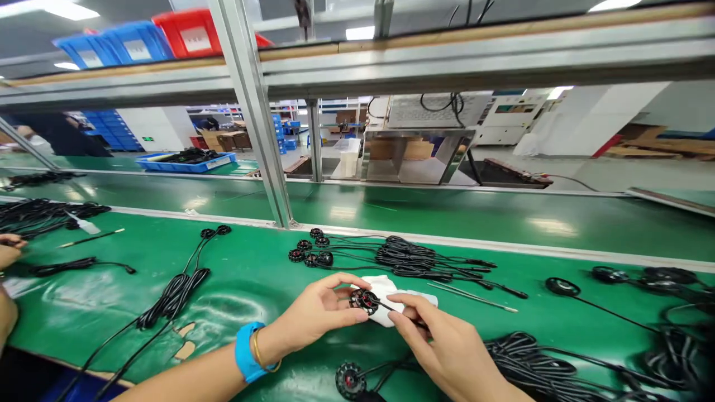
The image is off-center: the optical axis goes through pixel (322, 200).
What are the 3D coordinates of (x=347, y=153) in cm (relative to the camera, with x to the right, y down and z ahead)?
(12.7, -31.8, 89.4)

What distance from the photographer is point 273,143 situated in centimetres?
37.8

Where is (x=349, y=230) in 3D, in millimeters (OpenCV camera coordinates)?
(82, 120, 527)

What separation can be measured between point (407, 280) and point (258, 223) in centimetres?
45.7

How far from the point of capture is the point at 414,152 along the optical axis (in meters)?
1.23

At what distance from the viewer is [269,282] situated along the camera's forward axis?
14.65 inches

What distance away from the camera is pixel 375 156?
1.26 m

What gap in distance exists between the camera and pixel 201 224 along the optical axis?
0.60 metres

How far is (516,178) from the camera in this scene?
3.228 ft

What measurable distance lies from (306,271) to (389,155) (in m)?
1.20

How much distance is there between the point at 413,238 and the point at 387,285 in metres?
0.20

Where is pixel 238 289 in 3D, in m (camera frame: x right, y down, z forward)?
(-0.174, 0.241, 0.361)

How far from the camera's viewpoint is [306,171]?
1.42 metres

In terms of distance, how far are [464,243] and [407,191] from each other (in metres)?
0.40

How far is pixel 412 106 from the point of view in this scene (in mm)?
680

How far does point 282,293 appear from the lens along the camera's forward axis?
349 millimetres
